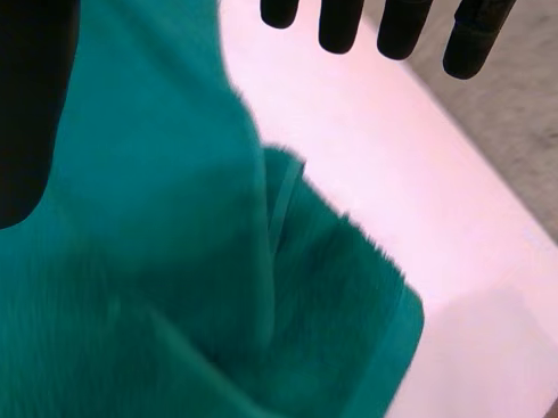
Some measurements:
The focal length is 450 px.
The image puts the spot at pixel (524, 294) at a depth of 16.0 inches.
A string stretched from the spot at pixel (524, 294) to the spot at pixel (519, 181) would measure 6.8 inches.
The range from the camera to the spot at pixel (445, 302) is 13.5 inches.
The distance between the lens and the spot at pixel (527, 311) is 15.5 inches.
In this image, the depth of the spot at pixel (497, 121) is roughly 21.0 inches.
